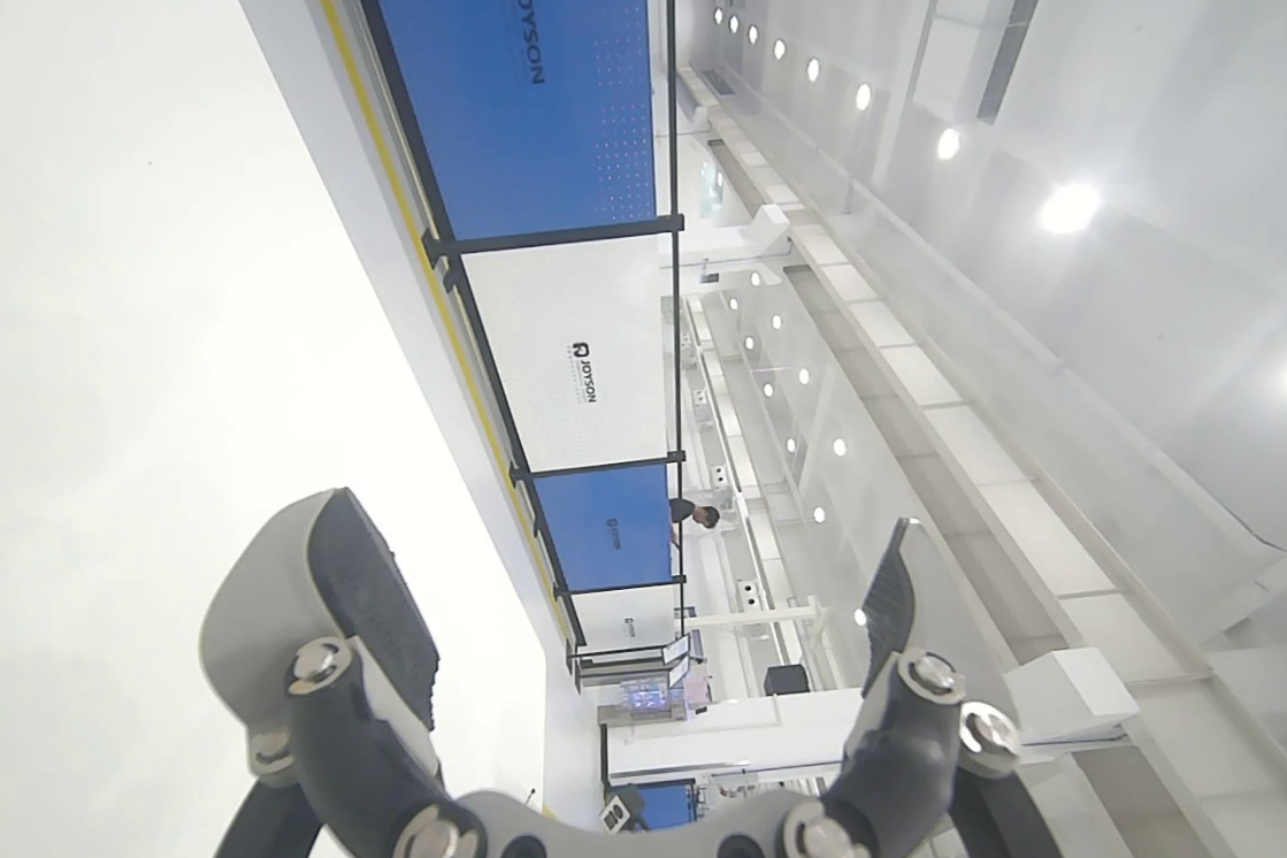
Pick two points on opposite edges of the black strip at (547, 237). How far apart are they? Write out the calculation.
True size ≈ 102.6 cm
Edges: (436, 250), (684, 222)
Size in pixels = √((684 − 436)² + (250 − 222)²) = 250 px
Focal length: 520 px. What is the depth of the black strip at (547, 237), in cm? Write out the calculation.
Distance from the camera = focal length × true size ÷ size in pixels = 520 × 102.6 ÷ 250 = 213.4 cm
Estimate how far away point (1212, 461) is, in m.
2.459
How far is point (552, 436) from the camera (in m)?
2.812
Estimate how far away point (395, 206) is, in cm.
183.6
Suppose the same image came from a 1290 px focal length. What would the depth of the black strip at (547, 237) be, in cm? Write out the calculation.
Distance from the camera = focal length × true size ÷ size in pixels = 1290 × 102.6 ÷ 250 = 529.4 cm
